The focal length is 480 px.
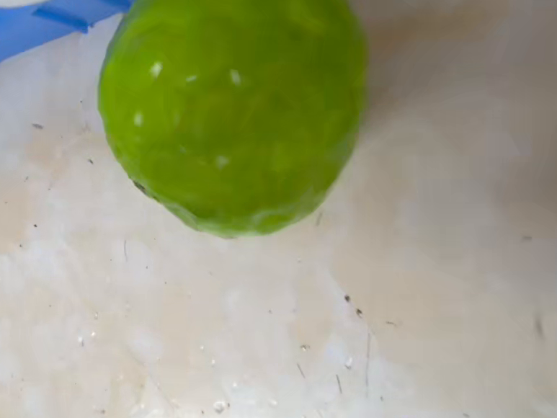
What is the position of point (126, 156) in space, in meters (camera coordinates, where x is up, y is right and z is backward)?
(0.013, -0.041, -0.124)

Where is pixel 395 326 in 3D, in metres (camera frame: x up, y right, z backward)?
(-0.036, 0.036, -0.179)

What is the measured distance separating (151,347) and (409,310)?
0.326ft

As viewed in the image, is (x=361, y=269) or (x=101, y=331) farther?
(x=101, y=331)

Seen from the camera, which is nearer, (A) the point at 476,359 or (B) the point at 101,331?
(A) the point at 476,359

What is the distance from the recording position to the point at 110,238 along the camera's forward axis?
0.201 metres

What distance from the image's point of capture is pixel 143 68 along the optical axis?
11.4 centimetres

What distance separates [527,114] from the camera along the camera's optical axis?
16.5 centimetres

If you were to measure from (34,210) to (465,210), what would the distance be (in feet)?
0.568

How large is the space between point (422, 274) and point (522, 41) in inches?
2.77

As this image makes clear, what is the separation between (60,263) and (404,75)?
15.7cm

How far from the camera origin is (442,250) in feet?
0.569

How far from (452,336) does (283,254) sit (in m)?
0.056

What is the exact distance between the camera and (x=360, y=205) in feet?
0.582

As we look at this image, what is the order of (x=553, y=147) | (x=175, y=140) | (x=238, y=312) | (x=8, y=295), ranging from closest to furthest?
(x=175, y=140) < (x=553, y=147) < (x=238, y=312) < (x=8, y=295)

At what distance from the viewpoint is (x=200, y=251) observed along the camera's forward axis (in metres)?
0.192

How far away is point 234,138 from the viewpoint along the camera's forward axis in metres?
0.115

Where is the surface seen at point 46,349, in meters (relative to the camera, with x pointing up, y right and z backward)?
(-0.064, -0.110, -0.215)

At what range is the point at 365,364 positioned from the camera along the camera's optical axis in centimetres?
18.2

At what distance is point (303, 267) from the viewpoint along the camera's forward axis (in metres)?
0.183

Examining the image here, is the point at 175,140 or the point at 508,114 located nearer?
the point at 175,140

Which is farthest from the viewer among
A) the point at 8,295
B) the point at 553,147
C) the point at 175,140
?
the point at 8,295

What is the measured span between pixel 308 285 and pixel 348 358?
0.026m
